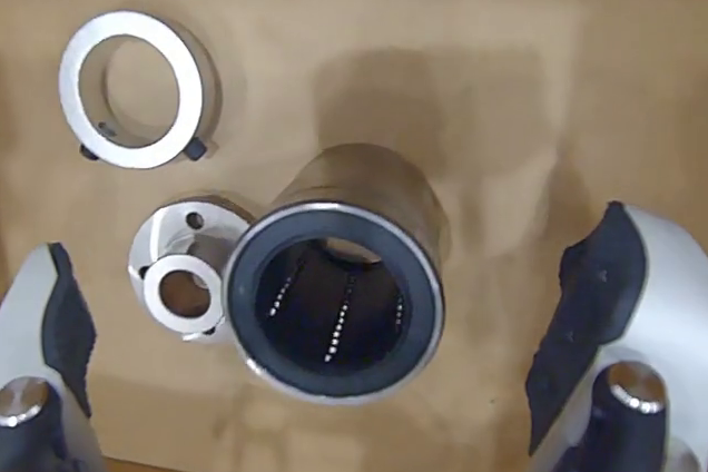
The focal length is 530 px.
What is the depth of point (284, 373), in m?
0.131
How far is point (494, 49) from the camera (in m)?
0.157
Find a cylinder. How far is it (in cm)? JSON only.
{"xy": [332, 282], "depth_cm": 16.9}
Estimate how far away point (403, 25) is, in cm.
16.0
